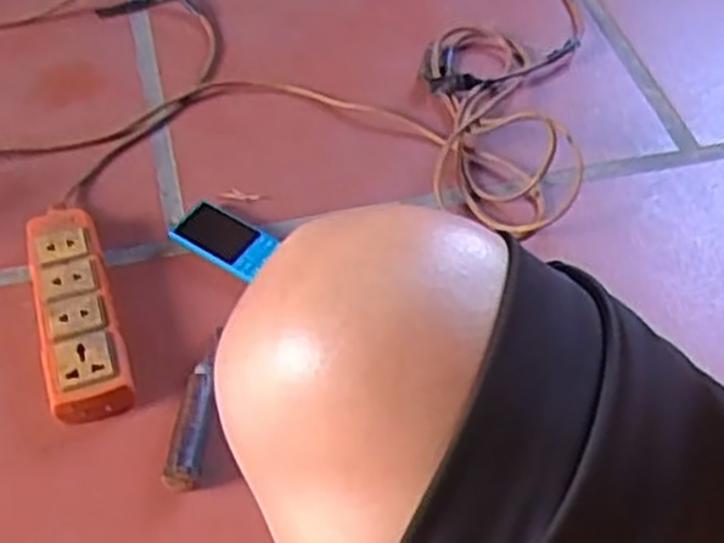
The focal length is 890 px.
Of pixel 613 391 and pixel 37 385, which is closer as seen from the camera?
pixel 613 391

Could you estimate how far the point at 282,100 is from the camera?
92.6cm

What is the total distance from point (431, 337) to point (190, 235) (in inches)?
22.86

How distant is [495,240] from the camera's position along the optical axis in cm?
27.1

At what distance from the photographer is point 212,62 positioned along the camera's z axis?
37.39 inches

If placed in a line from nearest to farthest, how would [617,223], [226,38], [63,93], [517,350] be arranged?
[517,350], [617,223], [63,93], [226,38]

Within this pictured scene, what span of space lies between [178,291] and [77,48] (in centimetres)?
36.1

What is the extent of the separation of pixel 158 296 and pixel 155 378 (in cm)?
8.9

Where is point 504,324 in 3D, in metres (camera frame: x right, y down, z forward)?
(0.040, 0.015, 0.248)

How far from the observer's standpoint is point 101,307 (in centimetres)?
72.3

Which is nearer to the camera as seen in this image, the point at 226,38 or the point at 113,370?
the point at 113,370

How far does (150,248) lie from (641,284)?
447 millimetres

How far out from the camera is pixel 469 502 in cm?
24.6

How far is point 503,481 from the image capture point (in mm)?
244

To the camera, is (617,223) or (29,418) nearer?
(29,418)

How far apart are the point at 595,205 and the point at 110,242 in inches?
17.86

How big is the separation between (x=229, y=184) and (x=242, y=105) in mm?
112

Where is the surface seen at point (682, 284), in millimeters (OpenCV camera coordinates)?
(287, 11, 802)

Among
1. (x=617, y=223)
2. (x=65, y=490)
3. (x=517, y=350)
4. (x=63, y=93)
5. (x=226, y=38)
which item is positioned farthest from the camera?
(x=226, y=38)

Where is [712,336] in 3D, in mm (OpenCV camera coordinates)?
(301, 56, 767)

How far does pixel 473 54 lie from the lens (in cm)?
98.1

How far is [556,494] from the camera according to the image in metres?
0.245

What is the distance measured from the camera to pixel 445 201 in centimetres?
86.1
